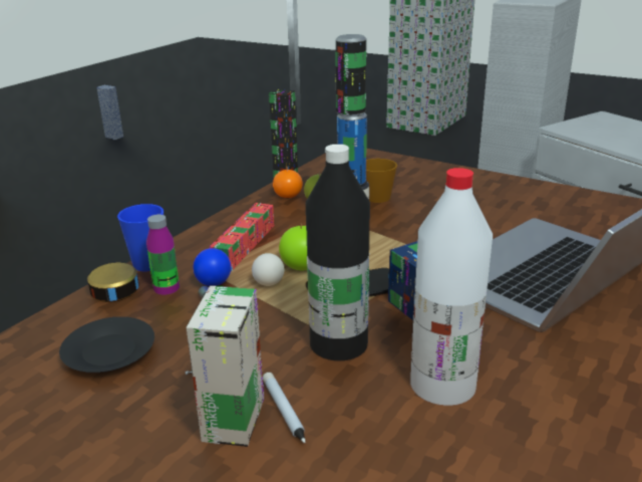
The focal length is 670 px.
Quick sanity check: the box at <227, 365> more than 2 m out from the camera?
No.
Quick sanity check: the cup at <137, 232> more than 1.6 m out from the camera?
No.
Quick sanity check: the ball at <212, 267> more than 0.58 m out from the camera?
Yes.
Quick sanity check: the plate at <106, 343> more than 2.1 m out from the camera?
No.
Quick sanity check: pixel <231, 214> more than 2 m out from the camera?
No.
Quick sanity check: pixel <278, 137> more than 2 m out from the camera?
No.
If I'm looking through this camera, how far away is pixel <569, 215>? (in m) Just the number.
1.404
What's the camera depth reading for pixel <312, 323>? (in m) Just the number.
0.976
